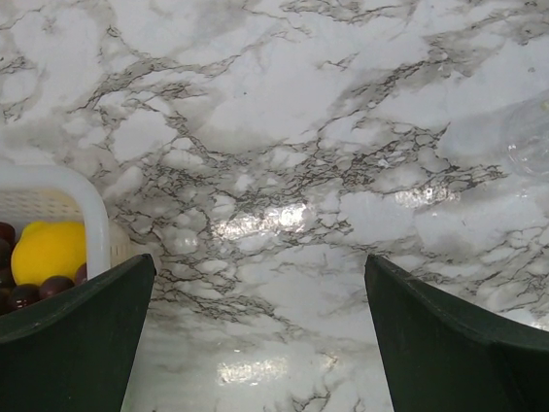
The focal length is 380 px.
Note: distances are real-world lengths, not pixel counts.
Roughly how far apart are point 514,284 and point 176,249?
265 millimetres

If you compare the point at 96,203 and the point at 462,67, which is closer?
the point at 96,203

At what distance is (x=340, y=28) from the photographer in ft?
1.01

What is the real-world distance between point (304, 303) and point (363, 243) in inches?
2.63

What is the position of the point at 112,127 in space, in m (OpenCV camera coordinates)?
(-0.140, -0.067, 0.328)

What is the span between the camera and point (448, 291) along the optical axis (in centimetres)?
28.8

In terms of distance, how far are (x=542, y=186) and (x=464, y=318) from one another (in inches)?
10.04

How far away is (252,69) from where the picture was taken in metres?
0.32

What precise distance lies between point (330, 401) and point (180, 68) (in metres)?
0.30

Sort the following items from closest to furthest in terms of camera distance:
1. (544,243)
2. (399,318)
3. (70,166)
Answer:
(399,318), (544,243), (70,166)

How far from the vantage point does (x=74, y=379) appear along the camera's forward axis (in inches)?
3.54

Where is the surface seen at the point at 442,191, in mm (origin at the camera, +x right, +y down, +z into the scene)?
(129, -11, 292)

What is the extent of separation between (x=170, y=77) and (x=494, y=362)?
318mm

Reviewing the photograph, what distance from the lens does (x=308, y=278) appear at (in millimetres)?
301

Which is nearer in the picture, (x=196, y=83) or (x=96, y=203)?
(x=96, y=203)

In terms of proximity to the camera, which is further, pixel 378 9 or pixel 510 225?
pixel 378 9

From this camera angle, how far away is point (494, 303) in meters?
0.28

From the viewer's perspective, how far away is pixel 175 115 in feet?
1.05

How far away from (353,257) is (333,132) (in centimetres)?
10.0

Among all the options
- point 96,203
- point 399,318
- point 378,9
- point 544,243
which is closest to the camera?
point 399,318

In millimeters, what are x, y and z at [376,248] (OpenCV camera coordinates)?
(79, 33, 296)

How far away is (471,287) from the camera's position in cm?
28.6

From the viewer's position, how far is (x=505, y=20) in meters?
0.29
